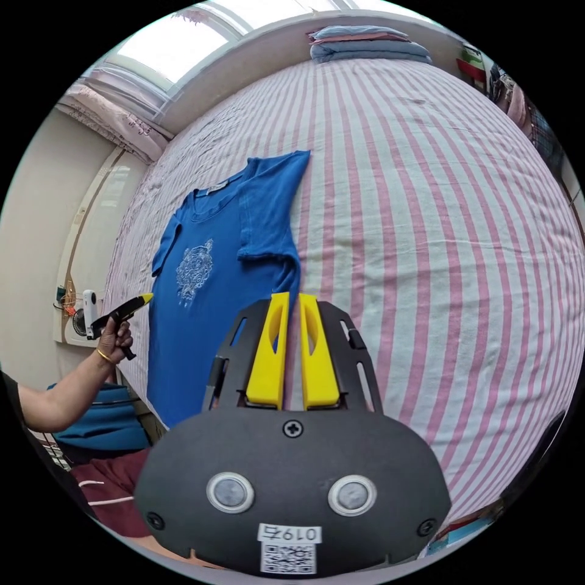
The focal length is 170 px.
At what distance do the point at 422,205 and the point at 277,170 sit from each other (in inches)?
11.07

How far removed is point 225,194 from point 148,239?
633 millimetres

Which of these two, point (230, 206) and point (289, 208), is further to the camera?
point (230, 206)

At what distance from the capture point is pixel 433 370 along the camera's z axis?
14.7 cm

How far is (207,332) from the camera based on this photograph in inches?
12.26

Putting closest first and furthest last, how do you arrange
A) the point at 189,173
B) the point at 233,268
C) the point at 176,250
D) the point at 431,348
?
the point at 431,348 < the point at 233,268 < the point at 176,250 < the point at 189,173

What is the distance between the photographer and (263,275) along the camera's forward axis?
27.2cm

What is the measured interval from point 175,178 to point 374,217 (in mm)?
1010

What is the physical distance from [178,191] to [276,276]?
72.5 cm

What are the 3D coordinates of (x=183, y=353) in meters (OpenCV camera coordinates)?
(-0.263, 0.135, 0.342)

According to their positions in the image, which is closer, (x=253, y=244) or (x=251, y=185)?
(x=253, y=244)

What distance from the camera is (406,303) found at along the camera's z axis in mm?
178

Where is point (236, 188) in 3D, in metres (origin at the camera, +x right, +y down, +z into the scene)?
(-0.142, -0.260, 0.352)

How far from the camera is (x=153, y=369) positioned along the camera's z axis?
0.425 m

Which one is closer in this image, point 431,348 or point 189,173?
point 431,348

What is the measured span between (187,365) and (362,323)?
37.6cm

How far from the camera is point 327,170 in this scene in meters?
0.255

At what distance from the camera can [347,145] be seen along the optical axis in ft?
0.805

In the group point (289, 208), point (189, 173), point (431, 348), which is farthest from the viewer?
point (189, 173)

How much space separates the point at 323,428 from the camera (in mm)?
44

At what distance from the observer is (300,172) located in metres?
0.273

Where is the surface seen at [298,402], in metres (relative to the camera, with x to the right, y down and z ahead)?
(0.005, 0.154, 0.220)

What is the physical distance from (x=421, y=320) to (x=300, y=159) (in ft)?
1.129
